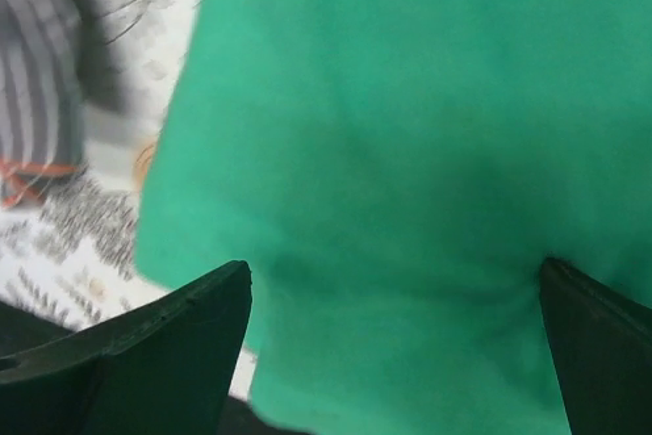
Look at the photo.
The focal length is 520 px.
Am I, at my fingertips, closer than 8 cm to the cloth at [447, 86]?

Yes

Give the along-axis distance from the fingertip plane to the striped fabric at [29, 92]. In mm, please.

42

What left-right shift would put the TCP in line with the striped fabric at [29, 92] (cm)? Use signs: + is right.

-10.9

